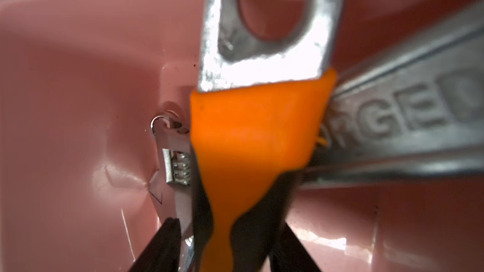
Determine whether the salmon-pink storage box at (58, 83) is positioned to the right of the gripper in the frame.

no

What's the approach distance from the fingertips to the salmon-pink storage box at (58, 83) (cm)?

The salmon-pink storage box at (58, 83): 2.2 cm.

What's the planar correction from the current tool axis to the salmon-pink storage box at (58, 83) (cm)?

It's 7.2 cm left and 5.6 cm up in the gripper's frame.

